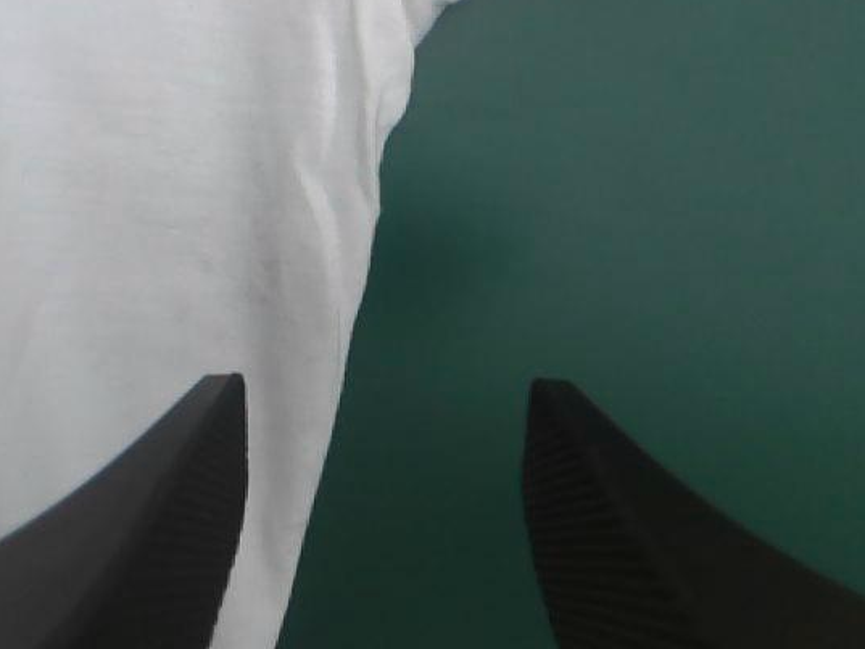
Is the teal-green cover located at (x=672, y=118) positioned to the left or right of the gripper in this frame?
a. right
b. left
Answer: a
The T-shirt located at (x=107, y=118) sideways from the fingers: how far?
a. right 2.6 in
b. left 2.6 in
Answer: b
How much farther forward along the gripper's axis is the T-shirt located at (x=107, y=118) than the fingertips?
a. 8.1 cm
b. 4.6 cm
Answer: a
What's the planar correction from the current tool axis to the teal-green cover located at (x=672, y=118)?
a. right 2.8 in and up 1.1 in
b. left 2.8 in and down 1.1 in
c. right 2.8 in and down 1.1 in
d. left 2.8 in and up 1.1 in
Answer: a
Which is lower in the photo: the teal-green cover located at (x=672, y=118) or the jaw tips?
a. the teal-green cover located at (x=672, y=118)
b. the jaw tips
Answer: b
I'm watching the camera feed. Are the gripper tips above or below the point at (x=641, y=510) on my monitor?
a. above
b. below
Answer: a
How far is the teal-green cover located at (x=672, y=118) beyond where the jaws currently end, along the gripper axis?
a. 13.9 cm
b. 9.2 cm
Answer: b
